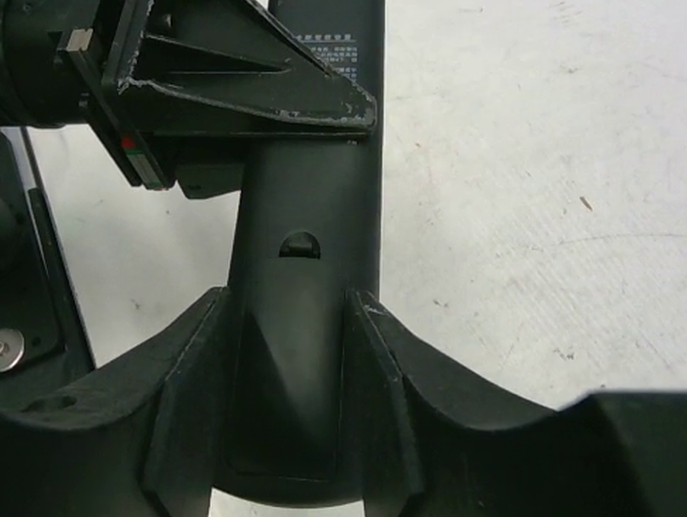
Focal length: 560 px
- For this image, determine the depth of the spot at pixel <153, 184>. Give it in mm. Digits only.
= 208
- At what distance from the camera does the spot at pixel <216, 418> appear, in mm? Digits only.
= 127
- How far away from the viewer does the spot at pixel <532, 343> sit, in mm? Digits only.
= 355
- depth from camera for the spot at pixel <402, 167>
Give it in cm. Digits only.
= 41.3
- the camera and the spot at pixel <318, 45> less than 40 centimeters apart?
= Yes.
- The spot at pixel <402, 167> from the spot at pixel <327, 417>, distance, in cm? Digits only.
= 28.8
